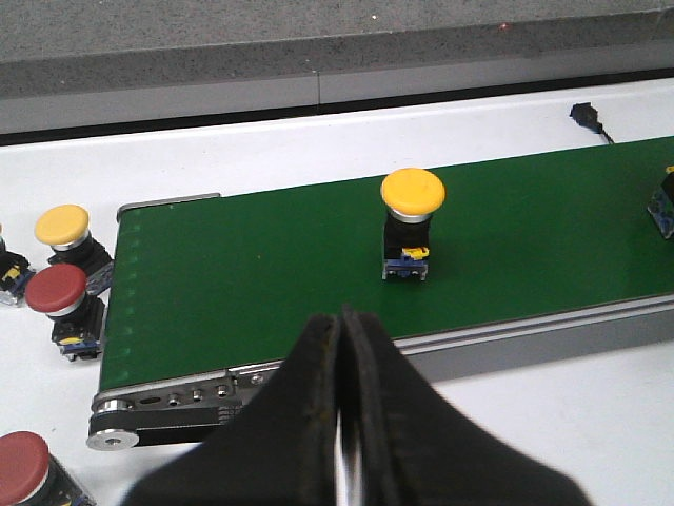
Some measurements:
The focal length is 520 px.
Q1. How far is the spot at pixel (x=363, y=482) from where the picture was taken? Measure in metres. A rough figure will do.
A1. Approximately 0.08 m.

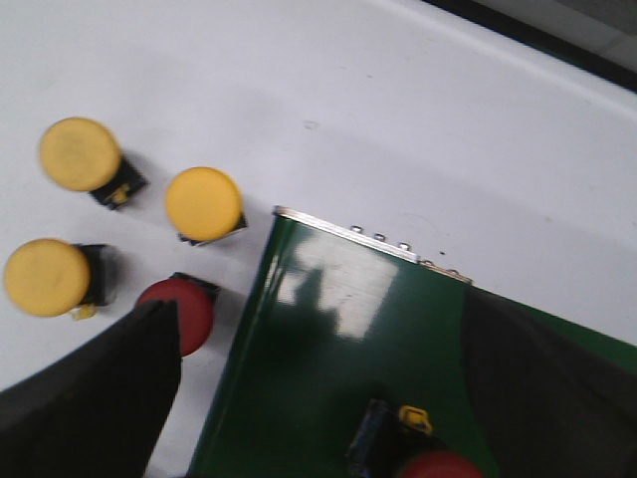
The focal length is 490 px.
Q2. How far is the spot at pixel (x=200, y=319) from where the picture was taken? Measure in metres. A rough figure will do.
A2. Approximately 0.24 m.

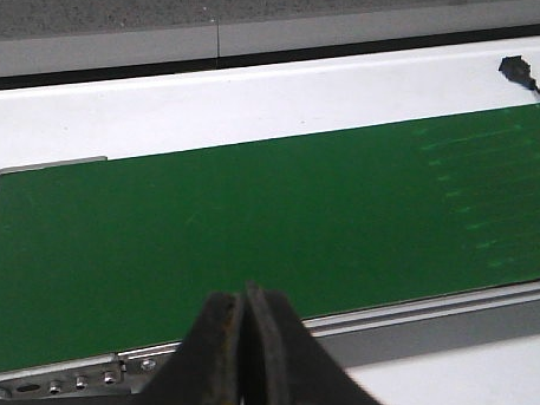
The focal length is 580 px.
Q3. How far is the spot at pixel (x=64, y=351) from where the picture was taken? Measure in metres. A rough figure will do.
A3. Approximately 0.31 m.

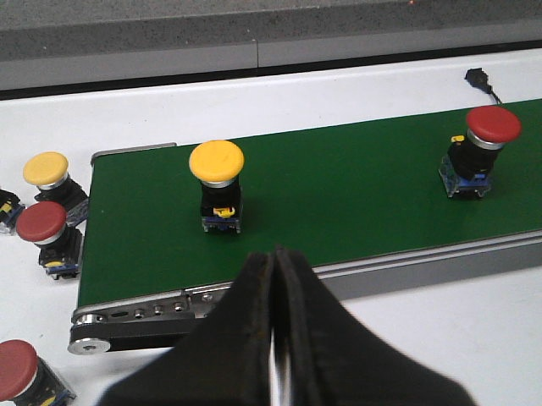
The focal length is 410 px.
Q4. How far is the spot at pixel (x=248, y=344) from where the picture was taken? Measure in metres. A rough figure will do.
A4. Approximately 0.07 m.

